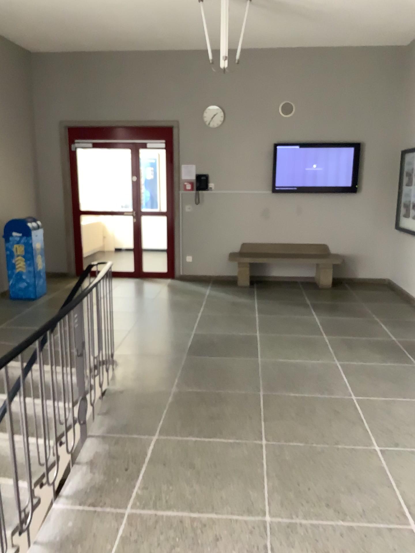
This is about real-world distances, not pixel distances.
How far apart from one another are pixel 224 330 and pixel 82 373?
2.24 metres

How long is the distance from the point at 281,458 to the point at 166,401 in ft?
3.32

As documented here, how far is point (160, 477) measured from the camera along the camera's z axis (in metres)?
2.54

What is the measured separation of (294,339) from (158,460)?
91.5 inches

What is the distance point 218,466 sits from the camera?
263 cm

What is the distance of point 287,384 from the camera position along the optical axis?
368 centimetres

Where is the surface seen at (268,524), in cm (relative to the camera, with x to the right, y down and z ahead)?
(29, 121, 219)

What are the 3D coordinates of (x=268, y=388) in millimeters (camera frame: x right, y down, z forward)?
(478, 922, 3607)

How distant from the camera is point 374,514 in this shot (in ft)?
7.44

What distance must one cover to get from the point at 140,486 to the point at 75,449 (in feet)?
1.66

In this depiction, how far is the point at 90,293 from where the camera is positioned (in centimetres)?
373

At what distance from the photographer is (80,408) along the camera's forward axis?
9.39 feet

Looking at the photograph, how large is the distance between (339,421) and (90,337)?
183 cm

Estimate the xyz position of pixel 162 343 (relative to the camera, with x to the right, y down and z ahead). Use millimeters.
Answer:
(-443, 727, 4609)

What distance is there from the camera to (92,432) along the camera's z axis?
2.98 m

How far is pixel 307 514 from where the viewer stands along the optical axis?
2264 mm

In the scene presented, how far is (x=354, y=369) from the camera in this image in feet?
13.0
